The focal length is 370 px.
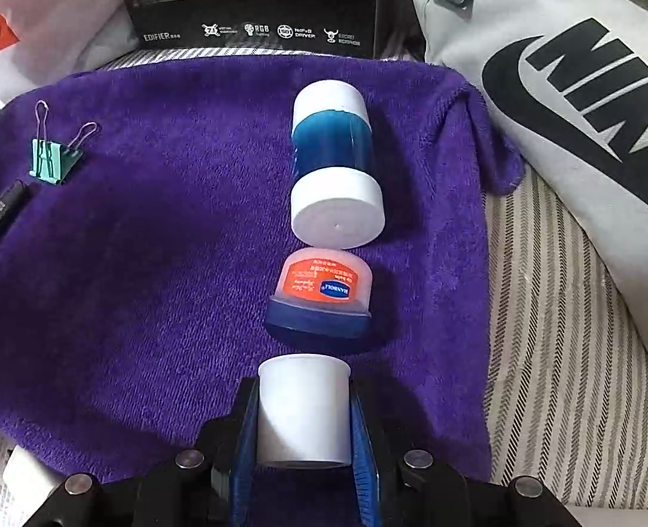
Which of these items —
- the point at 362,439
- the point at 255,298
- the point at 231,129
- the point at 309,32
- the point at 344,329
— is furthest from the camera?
the point at 309,32

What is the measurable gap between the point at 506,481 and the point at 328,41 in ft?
0.920

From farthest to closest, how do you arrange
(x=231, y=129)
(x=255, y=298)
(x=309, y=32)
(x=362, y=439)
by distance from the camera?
(x=309, y=32) → (x=231, y=129) → (x=255, y=298) → (x=362, y=439)

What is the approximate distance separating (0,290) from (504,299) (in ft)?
0.873

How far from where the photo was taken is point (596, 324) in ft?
0.459

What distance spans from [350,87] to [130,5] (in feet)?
0.757

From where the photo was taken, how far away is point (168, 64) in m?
0.184

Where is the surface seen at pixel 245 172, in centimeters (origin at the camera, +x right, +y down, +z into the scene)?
(-3.9, -4.6, 17.7)

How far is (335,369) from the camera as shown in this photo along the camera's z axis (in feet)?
0.342

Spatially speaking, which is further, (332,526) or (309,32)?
(309,32)

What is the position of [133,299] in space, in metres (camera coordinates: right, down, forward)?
(-0.084, 0.015, 0.146)

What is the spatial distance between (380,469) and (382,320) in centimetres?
7.4

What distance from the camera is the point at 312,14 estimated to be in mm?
215

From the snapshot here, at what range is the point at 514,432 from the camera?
121 mm

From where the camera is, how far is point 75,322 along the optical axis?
141mm

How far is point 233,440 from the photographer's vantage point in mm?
80

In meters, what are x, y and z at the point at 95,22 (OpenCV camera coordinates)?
(-0.193, -0.218, 0.224)

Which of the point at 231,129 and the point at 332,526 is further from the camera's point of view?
the point at 231,129

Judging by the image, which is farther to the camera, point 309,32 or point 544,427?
point 309,32

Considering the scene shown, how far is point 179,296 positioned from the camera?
0.146 m

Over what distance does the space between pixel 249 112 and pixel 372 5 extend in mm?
114

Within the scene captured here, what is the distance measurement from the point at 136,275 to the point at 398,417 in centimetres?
12.6

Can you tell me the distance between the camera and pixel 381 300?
14.3 centimetres
